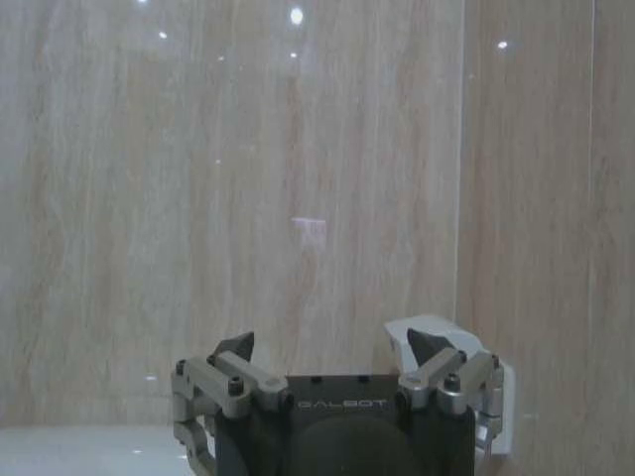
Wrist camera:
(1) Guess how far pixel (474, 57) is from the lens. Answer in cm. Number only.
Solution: 57.4
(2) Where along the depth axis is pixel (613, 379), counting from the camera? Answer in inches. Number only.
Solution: 12.3
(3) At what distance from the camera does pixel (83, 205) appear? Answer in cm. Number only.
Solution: 51.8
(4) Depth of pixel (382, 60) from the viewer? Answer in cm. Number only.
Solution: 58.1
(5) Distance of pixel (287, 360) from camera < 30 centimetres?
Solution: nope
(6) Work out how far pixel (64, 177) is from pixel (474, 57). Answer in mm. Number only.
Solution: 713
